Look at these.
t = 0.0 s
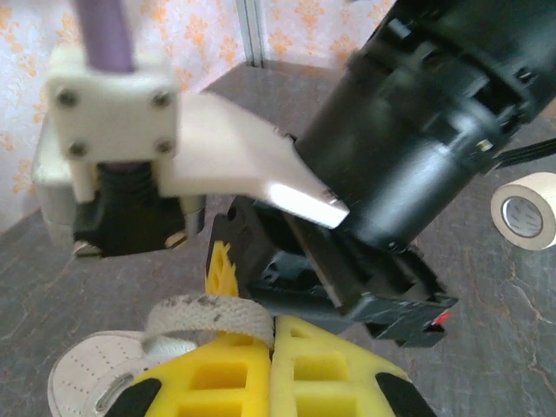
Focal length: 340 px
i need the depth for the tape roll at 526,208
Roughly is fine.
32 centimeters

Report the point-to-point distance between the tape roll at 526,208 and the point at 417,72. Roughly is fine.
30 centimeters

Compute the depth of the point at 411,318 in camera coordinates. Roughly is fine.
10 centimeters

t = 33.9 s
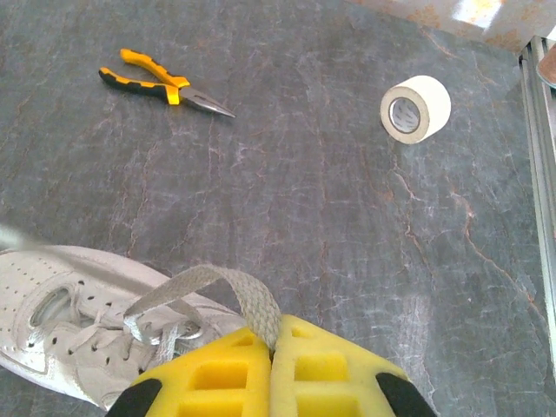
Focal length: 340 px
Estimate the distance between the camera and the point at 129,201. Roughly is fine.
32 centimeters

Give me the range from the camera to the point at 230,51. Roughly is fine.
44 centimeters

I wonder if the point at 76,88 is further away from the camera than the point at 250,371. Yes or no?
yes

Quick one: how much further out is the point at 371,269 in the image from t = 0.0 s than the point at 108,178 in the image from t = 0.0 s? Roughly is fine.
3 centimeters

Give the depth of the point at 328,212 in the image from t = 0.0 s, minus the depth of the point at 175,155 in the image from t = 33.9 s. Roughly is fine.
-26 centimeters

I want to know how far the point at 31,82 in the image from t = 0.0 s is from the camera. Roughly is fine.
41 centimeters

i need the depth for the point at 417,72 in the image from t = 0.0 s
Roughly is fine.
9 centimeters

